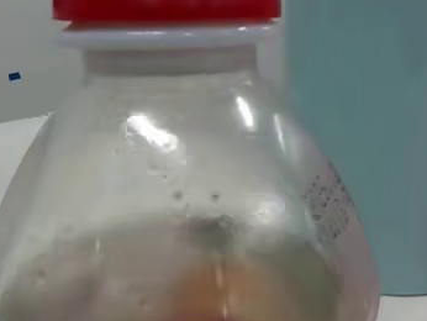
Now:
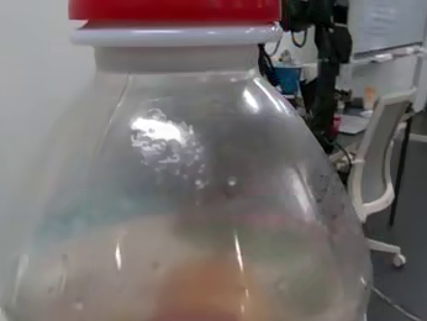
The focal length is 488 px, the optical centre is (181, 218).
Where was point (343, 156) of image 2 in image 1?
out of view
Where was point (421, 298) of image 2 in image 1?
out of view
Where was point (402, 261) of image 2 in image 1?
out of view
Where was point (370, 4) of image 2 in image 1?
out of view
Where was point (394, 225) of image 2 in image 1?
out of view
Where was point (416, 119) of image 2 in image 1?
out of view
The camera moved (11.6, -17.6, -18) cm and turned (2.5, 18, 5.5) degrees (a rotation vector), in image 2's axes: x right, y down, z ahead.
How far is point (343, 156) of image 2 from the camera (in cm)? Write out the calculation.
Same point in image 1: out of view, so can't triangulate
Depth: about 201.7 cm
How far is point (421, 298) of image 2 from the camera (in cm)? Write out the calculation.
Same point in image 1: out of view, so can't triangulate
Depth: about 226.1 cm
